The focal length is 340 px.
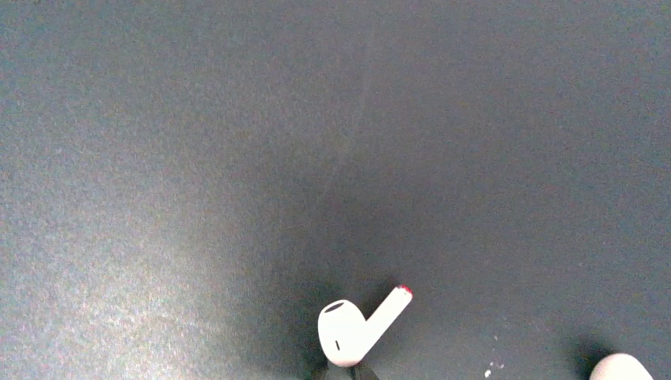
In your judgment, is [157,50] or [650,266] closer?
[157,50]

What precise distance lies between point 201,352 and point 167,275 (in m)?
0.026

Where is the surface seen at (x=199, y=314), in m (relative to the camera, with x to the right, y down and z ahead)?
(-0.041, 0.038, 0.106)

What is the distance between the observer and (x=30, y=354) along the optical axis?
0.328 feet

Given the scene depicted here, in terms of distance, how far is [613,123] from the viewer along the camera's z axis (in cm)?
12.1

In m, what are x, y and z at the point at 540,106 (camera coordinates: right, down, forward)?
(0.072, -0.029, 0.118)

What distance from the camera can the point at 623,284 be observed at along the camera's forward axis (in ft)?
0.403

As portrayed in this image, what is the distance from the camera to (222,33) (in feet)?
0.345

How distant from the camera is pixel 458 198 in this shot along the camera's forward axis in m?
0.115

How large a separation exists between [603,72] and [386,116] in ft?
0.266

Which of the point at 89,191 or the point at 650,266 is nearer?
the point at 89,191

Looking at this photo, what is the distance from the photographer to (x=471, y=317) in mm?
116

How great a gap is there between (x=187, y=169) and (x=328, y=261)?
0.052 metres

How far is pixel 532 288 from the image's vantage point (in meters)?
0.119

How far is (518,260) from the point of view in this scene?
11.8cm

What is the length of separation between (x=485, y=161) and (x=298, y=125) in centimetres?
6.4

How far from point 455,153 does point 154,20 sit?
0.338 ft

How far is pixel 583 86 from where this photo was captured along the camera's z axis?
0.392 ft

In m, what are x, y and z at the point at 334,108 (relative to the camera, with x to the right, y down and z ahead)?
(0.001, -0.027, 0.109)

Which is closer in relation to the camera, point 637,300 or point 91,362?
point 91,362

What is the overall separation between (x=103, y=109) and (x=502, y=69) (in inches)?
5.05
